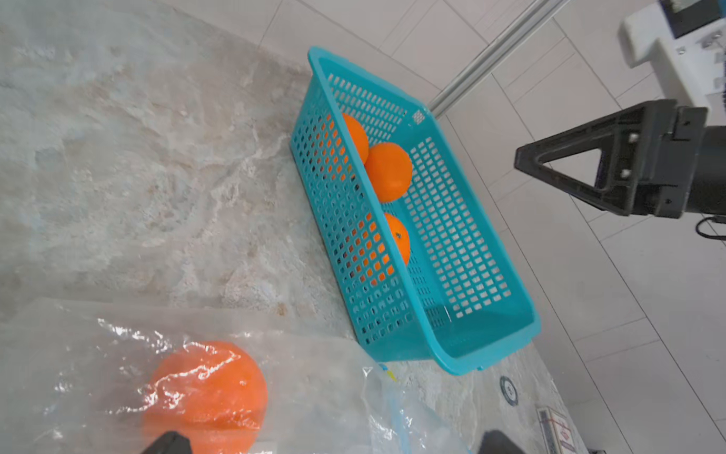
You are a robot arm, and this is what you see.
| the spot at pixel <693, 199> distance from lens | 269 mm |
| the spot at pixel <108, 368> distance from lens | 207 mm |
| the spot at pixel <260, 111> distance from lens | 453 mm |
